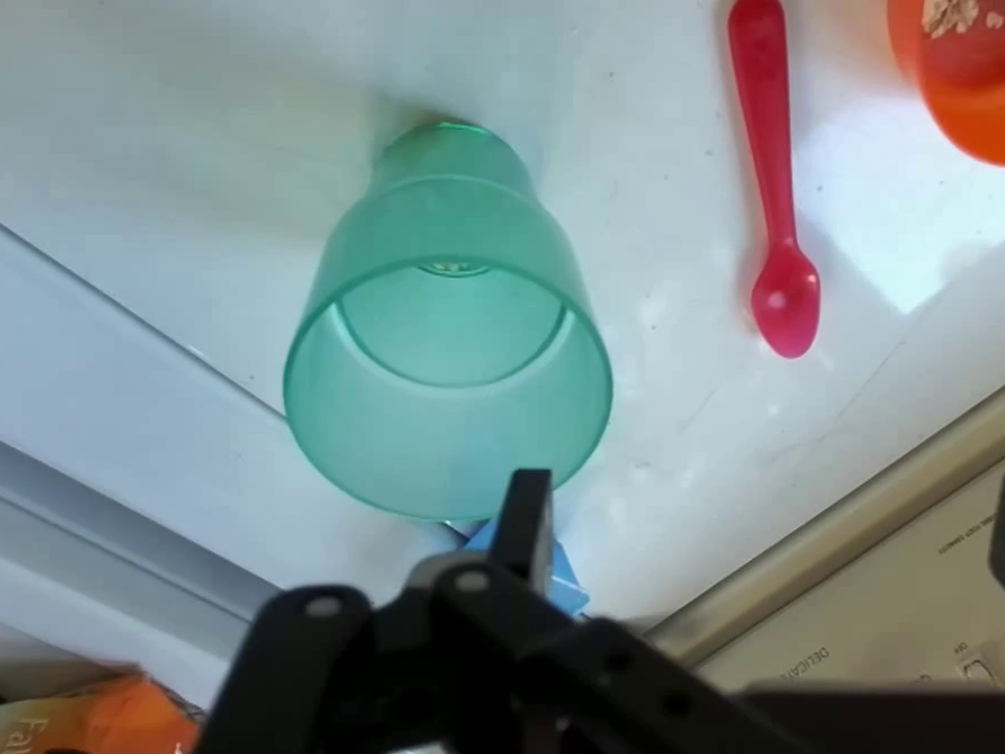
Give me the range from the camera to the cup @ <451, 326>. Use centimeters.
29.6
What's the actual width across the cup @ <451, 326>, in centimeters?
8.6
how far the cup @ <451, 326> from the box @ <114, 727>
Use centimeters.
30.6
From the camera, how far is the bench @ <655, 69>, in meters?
0.317
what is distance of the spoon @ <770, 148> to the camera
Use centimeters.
33.3
